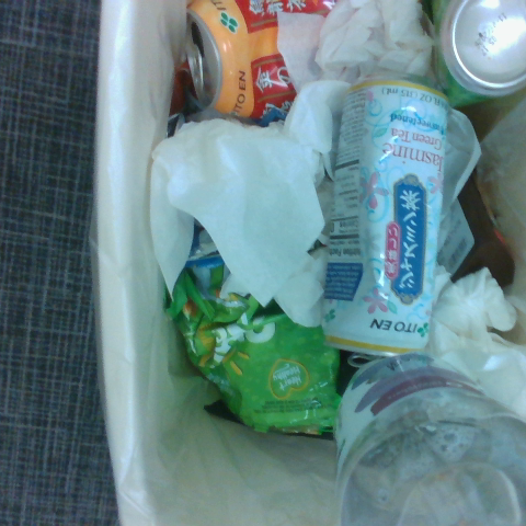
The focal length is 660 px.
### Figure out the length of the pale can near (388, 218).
Around 136 mm.

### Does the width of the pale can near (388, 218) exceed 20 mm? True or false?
True.

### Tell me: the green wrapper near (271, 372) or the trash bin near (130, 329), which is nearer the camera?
The trash bin.

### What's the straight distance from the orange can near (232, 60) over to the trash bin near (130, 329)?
Around 154 mm.

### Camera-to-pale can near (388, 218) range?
Around 328 mm.

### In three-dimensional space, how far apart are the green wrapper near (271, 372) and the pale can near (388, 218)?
Around 119 mm.

